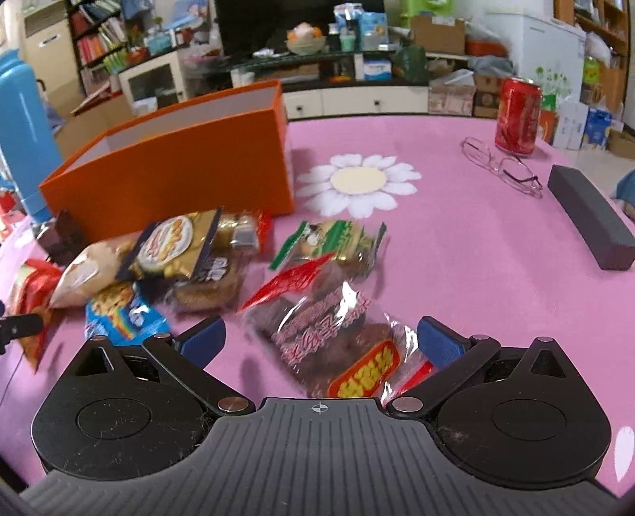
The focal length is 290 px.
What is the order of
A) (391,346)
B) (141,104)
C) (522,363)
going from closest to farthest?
(522,363)
(391,346)
(141,104)

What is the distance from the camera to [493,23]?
119.6 cm

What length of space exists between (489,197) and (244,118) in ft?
0.815

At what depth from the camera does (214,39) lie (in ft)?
4.780

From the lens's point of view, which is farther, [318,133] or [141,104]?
[141,104]

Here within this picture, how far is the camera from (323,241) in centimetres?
21.2

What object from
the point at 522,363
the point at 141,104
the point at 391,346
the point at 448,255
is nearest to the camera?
the point at 522,363

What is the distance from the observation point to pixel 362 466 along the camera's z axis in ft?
0.132

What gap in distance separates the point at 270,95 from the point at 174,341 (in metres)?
0.339

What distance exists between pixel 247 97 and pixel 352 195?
0.651 feet

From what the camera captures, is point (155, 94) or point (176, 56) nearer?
point (176, 56)

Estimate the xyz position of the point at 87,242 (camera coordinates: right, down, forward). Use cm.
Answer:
(-26.6, -0.7, 25.5)

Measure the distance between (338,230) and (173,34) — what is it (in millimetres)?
1847

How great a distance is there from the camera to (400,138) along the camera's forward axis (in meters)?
0.398

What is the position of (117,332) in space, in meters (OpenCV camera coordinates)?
(-0.138, 0.056, 0.157)

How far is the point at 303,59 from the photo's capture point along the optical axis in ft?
4.430

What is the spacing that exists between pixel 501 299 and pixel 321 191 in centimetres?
20.1

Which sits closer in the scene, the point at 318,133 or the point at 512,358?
the point at 512,358

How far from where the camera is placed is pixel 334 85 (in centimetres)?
135.6

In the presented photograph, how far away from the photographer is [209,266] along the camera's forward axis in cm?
19.2

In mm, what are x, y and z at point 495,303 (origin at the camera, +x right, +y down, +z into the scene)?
(119, 38, 177)

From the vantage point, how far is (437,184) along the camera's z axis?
29.6 cm

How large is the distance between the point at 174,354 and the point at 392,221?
0.213m
